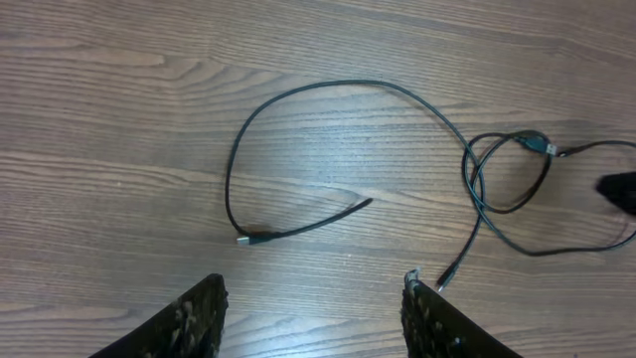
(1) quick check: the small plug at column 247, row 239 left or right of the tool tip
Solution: left
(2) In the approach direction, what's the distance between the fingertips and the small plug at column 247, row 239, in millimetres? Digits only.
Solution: 232
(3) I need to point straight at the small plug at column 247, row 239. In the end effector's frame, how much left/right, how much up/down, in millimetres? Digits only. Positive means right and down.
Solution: [-81, 152]
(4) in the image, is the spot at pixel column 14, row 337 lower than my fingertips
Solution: yes
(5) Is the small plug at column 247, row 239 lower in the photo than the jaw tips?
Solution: no
